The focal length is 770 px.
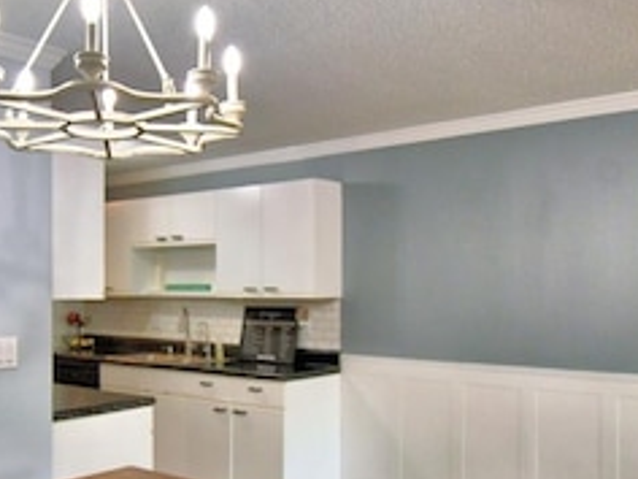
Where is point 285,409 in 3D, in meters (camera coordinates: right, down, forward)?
(-0.22, 1.00, 4.44)

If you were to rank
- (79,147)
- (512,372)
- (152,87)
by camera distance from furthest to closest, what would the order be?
(512,372) → (152,87) → (79,147)

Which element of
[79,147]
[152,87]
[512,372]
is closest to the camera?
[79,147]

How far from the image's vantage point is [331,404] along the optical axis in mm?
4864

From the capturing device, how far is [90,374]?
5.42m

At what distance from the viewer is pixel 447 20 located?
2.94 m

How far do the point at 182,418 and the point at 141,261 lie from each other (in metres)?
1.40

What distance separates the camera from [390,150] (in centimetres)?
490

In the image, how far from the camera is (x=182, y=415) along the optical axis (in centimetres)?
481

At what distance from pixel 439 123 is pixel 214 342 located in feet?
7.31

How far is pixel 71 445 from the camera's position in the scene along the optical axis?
3.13m

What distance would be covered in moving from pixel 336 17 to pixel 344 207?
2.30m

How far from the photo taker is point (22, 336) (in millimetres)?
2893

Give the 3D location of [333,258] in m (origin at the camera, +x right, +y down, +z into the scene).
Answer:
(0.06, 0.13, 4.99)

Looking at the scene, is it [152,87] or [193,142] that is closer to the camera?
[193,142]

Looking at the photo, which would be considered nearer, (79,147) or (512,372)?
(79,147)

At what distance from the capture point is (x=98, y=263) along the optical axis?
130 inches

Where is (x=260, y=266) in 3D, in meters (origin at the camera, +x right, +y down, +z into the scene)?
(-0.41, 0.18, 4.96)

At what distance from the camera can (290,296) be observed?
192 inches

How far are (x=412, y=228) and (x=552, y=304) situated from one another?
3.05 feet

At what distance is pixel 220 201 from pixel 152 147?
3.03 m

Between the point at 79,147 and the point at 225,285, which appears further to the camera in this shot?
the point at 225,285

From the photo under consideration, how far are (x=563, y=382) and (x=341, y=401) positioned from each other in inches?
53.7
